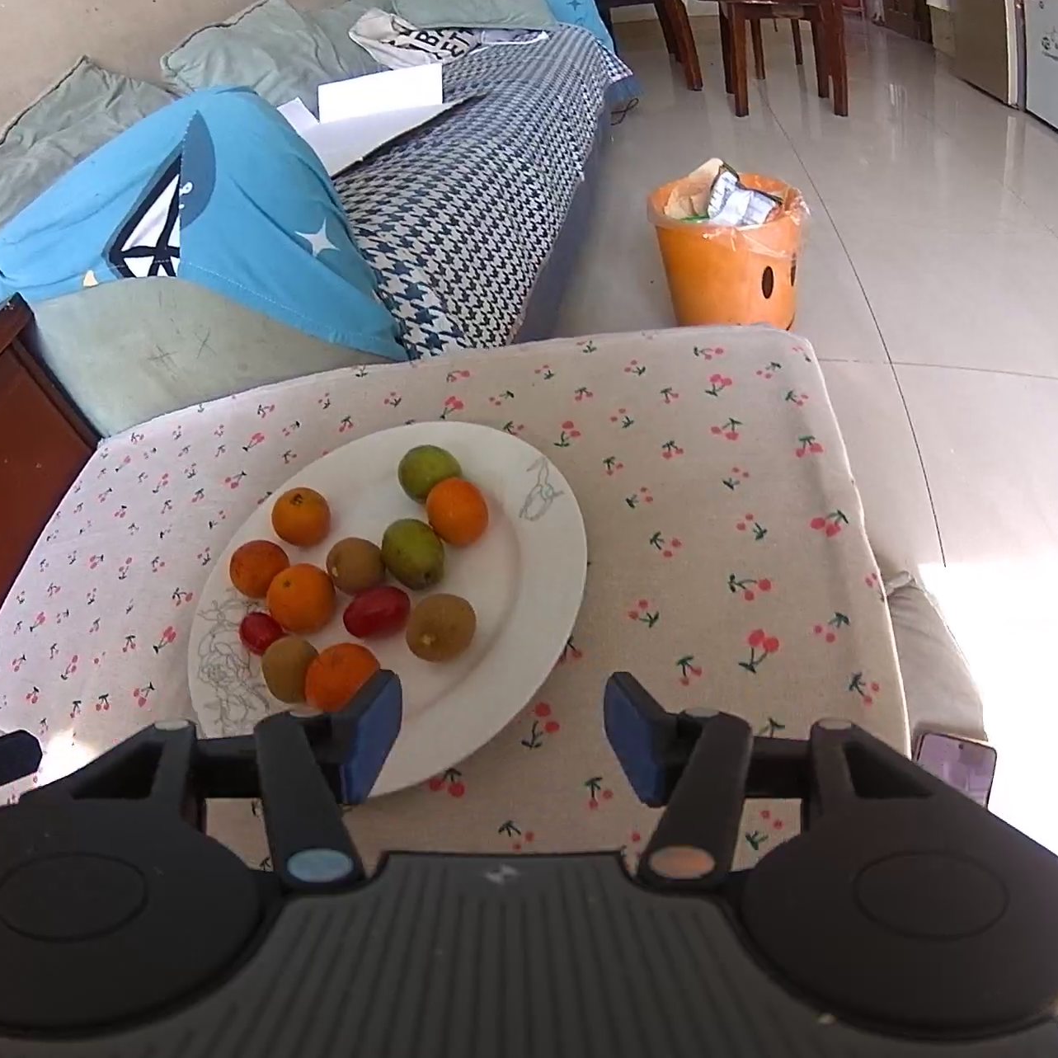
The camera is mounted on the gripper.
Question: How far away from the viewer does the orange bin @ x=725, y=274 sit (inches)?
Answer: 24.8 inches.

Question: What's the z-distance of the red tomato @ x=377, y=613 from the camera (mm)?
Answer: 257 millimetres.

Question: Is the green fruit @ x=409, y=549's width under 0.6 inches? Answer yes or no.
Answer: No.

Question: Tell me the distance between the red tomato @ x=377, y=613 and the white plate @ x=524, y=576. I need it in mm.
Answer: 64 millimetres.

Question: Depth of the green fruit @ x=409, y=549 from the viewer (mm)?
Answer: 261 millimetres.

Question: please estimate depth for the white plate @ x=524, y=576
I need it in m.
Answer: 0.260 metres.

